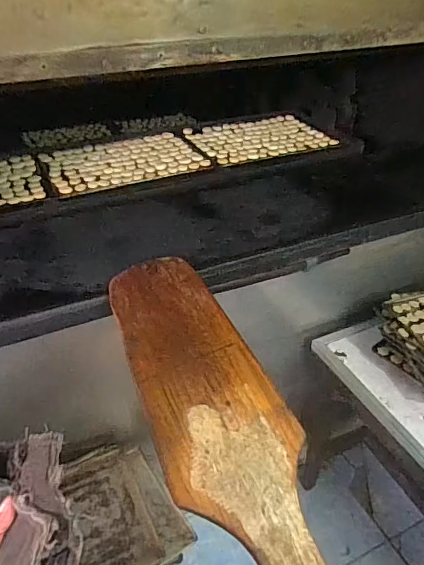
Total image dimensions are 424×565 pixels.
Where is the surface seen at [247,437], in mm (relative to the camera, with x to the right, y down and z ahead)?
(48, 212, 604)

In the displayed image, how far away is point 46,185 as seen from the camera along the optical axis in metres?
1.188

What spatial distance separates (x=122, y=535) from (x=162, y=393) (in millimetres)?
655

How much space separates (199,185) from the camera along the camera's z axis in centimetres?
110.0

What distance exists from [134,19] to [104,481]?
43.38 inches

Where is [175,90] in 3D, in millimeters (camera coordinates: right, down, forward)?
(-204, -1066, 2460)

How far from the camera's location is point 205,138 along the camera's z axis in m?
1.473

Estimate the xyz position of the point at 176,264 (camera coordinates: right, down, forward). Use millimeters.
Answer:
(-61, -31, 753)

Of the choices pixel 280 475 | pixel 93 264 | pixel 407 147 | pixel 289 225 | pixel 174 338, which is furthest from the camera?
pixel 407 147

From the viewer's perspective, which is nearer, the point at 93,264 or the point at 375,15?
the point at 93,264

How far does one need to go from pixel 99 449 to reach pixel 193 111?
1.888 metres

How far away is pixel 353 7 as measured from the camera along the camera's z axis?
903 millimetres

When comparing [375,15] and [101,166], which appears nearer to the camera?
[375,15]

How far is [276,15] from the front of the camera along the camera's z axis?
0.859m

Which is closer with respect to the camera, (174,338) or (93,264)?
(174,338)

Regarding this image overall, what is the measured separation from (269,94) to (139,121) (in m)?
0.723

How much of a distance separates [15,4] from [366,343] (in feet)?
3.882

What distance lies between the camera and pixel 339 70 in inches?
59.40

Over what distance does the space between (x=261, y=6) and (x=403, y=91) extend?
2.340ft

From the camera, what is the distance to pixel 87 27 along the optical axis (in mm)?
725

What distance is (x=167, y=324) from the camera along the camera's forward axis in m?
0.674

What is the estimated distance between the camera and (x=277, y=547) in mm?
535

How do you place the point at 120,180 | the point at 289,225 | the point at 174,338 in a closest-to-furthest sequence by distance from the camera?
1. the point at 174,338
2. the point at 289,225
3. the point at 120,180
